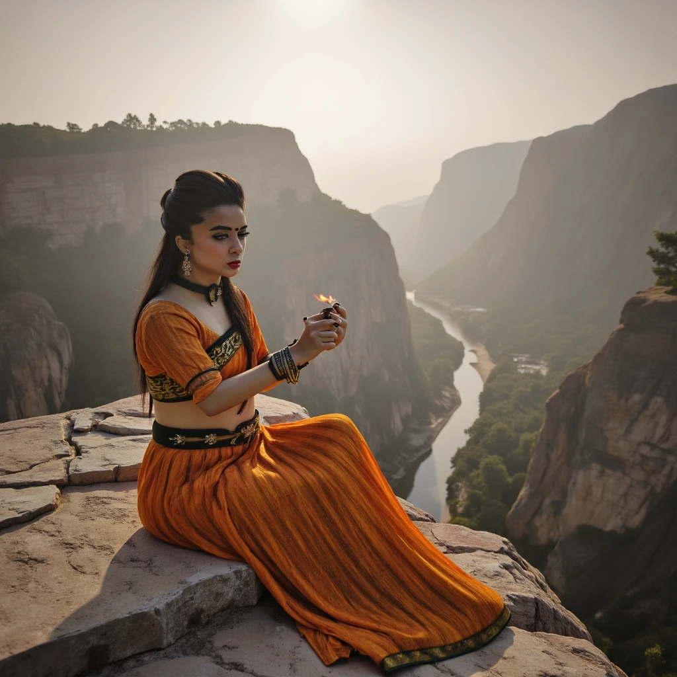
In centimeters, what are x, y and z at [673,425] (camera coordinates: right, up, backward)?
(1199, -311, -1877)

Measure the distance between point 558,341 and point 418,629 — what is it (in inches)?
2367

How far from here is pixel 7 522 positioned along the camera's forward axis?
2.98 metres

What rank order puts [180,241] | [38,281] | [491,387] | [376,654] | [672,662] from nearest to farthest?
[376,654]
[180,241]
[672,662]
[38,281]
[491,387]

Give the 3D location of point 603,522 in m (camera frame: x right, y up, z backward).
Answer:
(10.45, -7.25, -20.64)

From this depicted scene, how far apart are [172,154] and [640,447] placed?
120 ft

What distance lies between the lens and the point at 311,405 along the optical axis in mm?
39969

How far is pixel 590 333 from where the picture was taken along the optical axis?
188 ft

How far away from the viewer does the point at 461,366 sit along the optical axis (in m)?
61.7

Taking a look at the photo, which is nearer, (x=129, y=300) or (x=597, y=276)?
(x=129, y=300)

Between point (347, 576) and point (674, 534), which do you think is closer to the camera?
point (347, 576)

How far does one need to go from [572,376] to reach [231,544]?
75.6ft

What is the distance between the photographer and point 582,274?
7206cm

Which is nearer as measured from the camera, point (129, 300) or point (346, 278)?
point (129, 300)

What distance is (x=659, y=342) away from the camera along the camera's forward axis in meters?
19.1

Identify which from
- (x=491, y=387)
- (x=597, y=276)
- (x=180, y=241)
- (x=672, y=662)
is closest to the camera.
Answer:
(x=180, y=241)

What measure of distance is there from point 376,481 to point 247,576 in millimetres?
814

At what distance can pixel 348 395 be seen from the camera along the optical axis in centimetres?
4400

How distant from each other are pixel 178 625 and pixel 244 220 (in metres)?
1.99

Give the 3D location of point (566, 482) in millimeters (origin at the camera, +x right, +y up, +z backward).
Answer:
(9708, -6140, -22281)

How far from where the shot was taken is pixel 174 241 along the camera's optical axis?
284 cm

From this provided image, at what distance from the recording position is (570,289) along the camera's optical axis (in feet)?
239

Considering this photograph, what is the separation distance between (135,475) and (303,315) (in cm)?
3927
